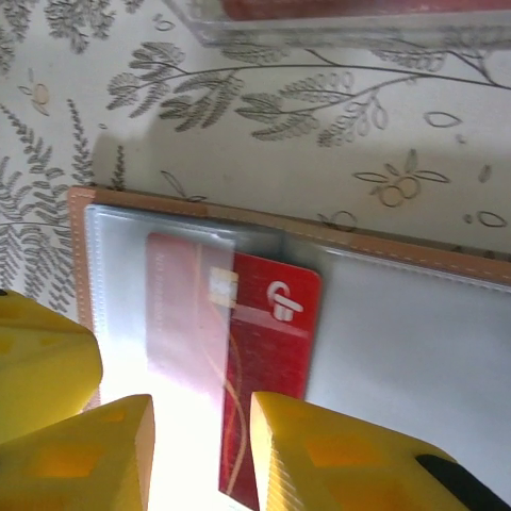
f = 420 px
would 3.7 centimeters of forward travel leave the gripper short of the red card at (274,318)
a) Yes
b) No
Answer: b
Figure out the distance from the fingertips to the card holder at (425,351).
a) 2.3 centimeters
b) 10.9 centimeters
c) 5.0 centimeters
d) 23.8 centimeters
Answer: c
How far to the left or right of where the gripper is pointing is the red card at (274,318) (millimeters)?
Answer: Right by 19 millimeters.
